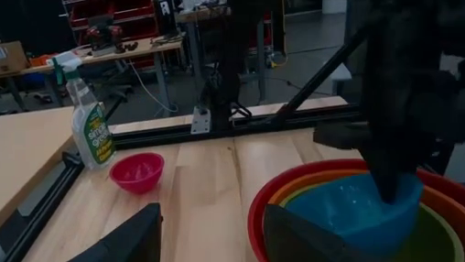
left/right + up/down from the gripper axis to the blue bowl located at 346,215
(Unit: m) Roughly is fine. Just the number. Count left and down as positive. [-0.17, 0.12]
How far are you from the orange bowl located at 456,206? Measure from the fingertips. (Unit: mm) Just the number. 349
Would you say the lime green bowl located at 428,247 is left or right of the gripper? right
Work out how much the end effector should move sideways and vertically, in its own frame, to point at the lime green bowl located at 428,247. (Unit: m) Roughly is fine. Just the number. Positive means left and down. [-0.25, 0.14]
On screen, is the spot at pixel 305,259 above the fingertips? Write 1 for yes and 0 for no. 0
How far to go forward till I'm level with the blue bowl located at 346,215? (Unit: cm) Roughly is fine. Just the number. 22
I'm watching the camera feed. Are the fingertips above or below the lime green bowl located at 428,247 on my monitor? above
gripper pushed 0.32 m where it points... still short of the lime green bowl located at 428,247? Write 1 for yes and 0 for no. 0
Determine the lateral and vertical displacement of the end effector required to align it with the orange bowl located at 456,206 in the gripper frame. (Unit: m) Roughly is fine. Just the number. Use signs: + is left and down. [-0.28, 0.09]
